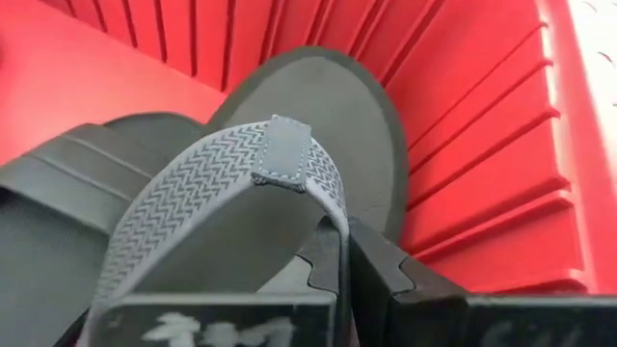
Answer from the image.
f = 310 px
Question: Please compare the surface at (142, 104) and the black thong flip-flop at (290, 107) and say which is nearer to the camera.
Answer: the black thong flip-flop at (290, 107)

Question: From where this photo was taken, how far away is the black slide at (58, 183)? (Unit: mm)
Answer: Close to 174mm.

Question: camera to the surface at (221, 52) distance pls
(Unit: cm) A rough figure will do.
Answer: 26cm from the camera.

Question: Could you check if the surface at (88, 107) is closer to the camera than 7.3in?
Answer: no

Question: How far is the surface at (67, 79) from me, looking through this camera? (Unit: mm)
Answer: About 273mm from the camera.

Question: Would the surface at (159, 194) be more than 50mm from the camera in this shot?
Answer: yes

